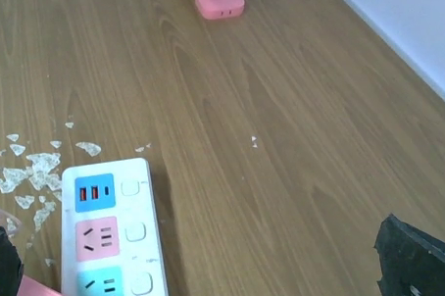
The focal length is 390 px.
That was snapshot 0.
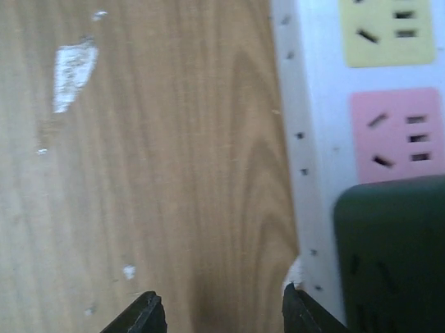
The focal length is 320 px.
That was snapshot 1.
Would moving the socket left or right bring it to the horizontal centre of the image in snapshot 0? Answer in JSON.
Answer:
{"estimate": "right"}
